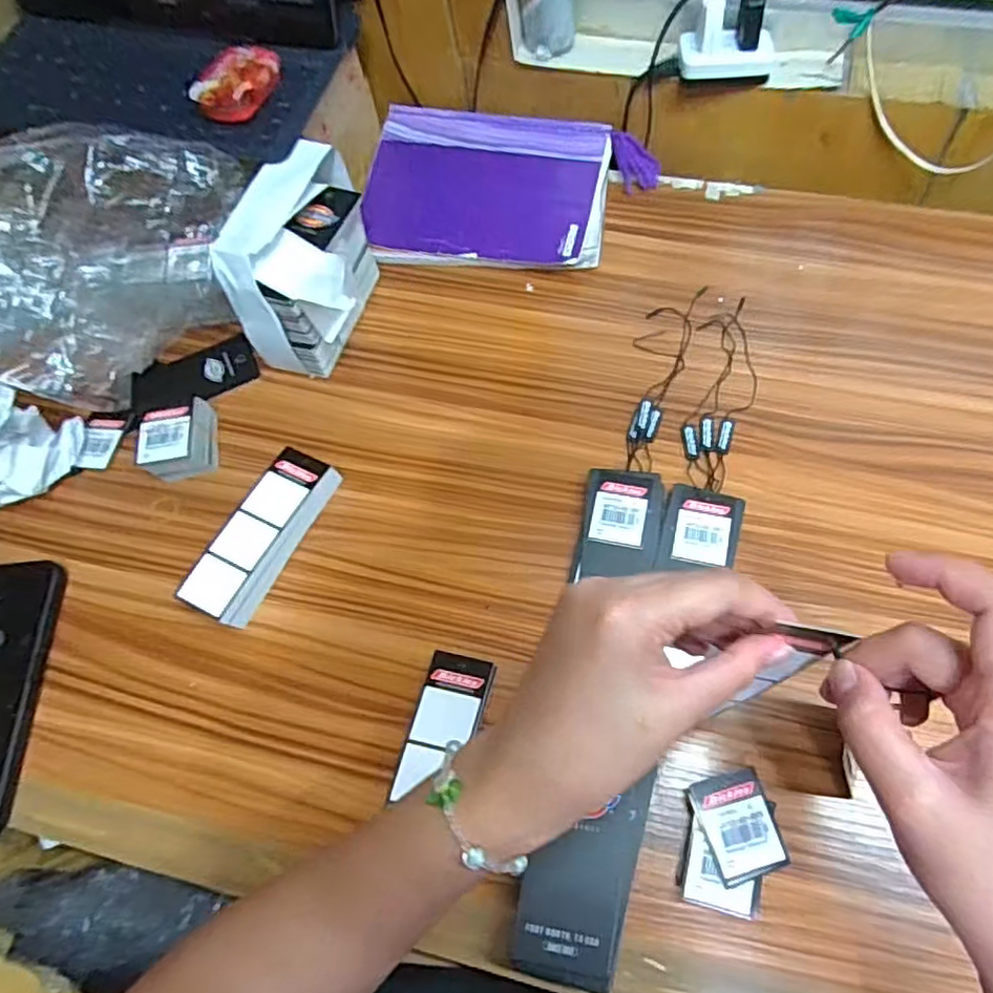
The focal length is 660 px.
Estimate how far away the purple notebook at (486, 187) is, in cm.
56.0
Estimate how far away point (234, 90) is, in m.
0.458
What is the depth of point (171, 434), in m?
0.449
